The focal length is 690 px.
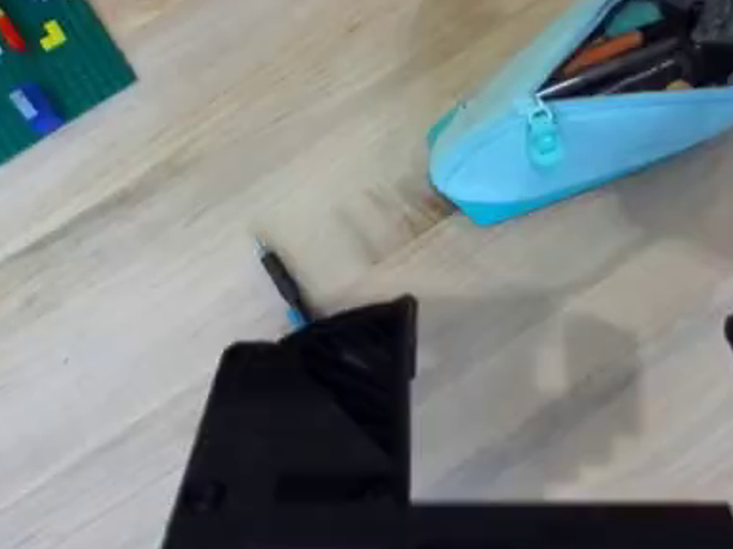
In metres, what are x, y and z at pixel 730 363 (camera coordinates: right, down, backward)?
(0.238, 0.058, -0.439)

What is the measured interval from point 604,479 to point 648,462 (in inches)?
1.20

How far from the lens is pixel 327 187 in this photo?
46.9 centimetres

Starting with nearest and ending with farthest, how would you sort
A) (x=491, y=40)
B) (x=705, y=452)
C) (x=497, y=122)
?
(x=497, y=122)
(x=705, y=452)
(x=491, y=40)

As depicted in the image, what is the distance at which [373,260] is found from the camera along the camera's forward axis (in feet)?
1.513

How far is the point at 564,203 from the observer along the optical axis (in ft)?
1.500

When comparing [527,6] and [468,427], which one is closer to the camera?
[468,427]

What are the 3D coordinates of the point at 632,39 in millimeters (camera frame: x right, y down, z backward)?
(169, -150, -427)

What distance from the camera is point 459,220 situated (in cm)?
46.0

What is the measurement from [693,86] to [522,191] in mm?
136

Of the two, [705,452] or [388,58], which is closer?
[705,452]

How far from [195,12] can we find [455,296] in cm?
26.6

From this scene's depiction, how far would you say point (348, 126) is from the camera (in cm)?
47.3

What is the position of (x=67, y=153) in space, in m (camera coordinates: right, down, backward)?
(-0.200, -0.082, -0.482)

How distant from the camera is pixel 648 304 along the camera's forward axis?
1.465 ft

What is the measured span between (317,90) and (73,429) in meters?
0.273

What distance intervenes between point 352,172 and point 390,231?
0.048 metres

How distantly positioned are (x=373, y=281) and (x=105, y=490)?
0.214m

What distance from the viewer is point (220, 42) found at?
485mm

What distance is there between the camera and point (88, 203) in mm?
477

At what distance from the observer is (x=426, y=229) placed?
46.1 centimetres

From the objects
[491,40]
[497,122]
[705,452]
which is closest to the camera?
[497,122]

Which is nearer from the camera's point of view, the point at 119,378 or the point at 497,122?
the point at 497,122
